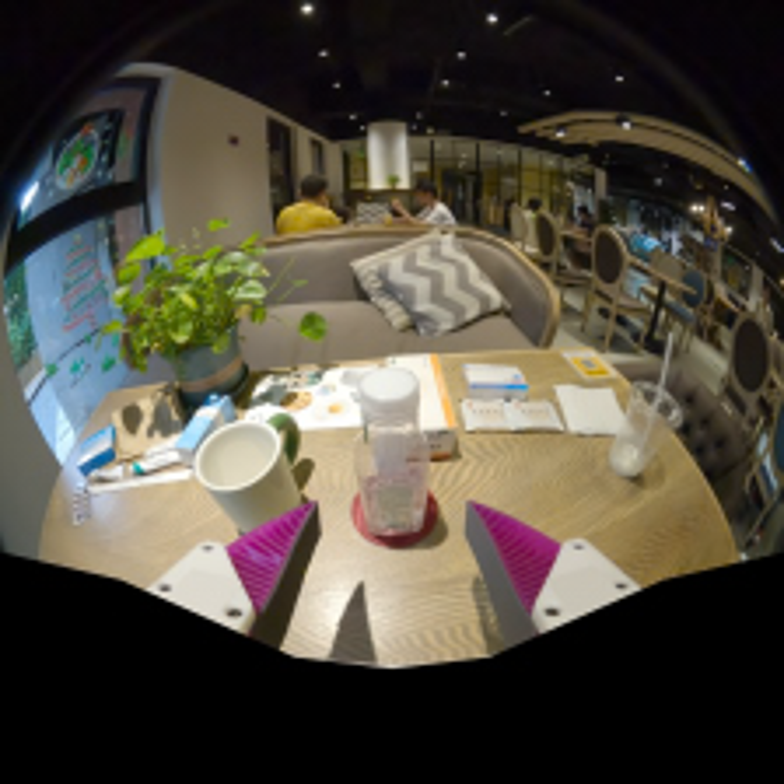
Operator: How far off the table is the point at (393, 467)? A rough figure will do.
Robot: 11cm.
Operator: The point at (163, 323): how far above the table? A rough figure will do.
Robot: 16cm.
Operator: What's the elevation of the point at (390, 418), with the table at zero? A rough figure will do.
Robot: 15cm.
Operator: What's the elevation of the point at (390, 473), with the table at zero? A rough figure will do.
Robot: 10cm.
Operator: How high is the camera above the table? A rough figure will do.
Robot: 28cm.
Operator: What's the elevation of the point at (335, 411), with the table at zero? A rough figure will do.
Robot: 0cm.
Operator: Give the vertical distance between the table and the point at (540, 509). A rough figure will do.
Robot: 0cm.
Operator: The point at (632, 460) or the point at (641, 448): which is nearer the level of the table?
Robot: The point at (632, 460).
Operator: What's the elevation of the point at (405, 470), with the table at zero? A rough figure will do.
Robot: 11cm.
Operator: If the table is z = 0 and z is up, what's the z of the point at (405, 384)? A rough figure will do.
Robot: 16cm.
